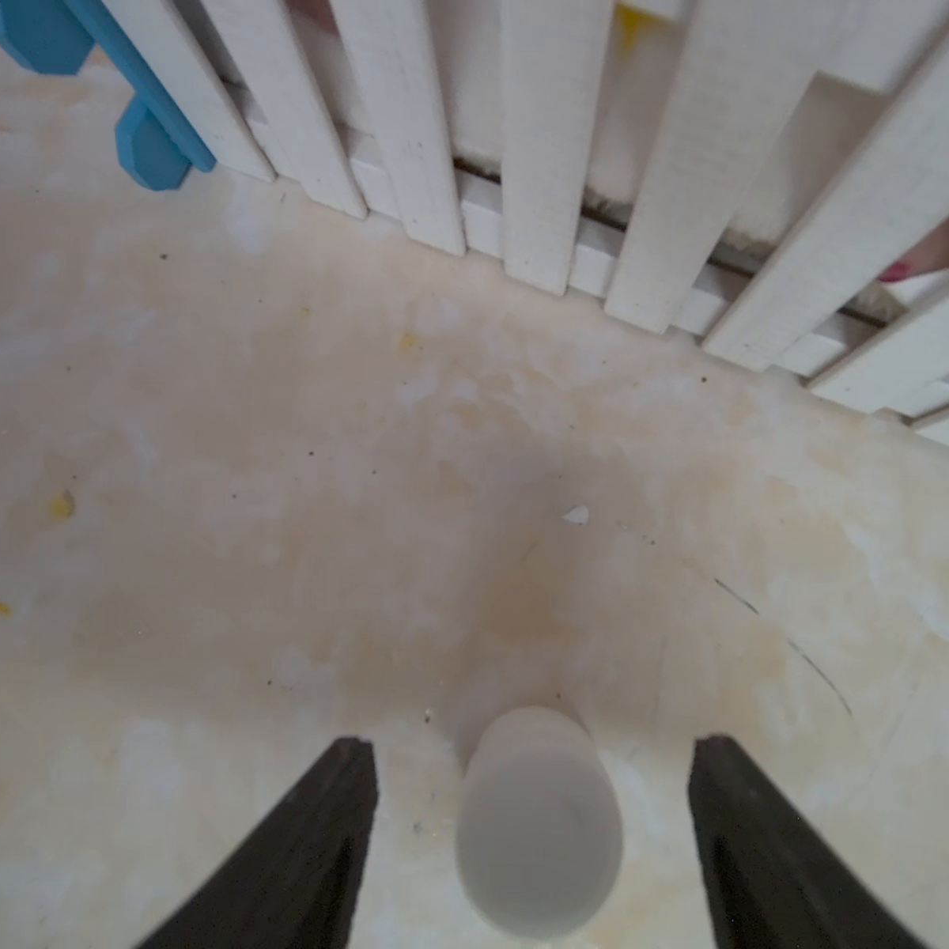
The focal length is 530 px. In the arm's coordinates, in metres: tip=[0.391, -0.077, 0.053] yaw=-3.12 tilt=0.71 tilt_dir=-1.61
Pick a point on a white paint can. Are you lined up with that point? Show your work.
White paint can: at (536, 829)
Where the gripper would land if it went straight down: (524, 750)
Offset right in the image ~ 0.003 m
Offset up in the image ~ -0.013 m
Image right, in the arm's axes = (cos(yaw), sin(yaw)) = (cos(-3.12), sin(-3.12)) = (-1.000, -0.022)
Image up, in the arm's axes = (-sin(yaw), cos(yaw)) = (0.022, -1.000)
Move = offset right * image right + offset up * image up = 0.003 * (-1.000, -0.022) + (-0.013) * (0.022, -1.000) = (-0.003, 0.013) m
Goal = tip + move = (0.391, -0.077) + (-0.003, 0.013) = (0.388, -0.064) m
Length of the move = sqrt((-0.003)**2 + 0.013**2) = 0.013 m
Lined up (within 0.02 m)? 0.013 < 0.02, so yes
